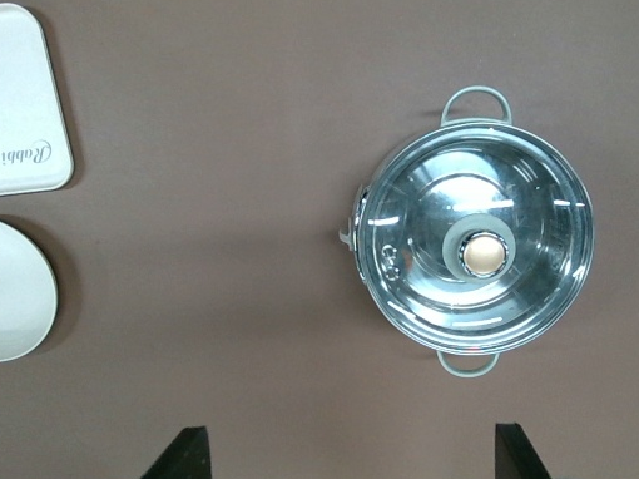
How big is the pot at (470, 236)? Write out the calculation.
Physical span ≈ 24.6 cm
Opposite edges: (387, 318), (560, 155)
Span in the image = √((560 − 387)² + (318 − 155)²) = 238 px
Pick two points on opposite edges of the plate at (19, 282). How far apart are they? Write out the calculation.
Physical span ≈ 17.0 cm
Opposite edges: (19, 232), (19, 356)
Span in the image = 356 − 232 = 124 px
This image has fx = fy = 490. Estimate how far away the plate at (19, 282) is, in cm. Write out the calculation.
Distance = focal length × physical span / span in the image = 490 × 17.0 / 124 = 67.2 cm
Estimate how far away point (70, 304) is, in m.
0.653
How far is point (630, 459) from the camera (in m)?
0.677
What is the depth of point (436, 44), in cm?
57.6
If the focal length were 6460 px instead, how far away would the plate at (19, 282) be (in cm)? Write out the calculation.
Distance = focal length × physical span / span in the image = 6460 × 17.0 / 124 = 885.6 cm
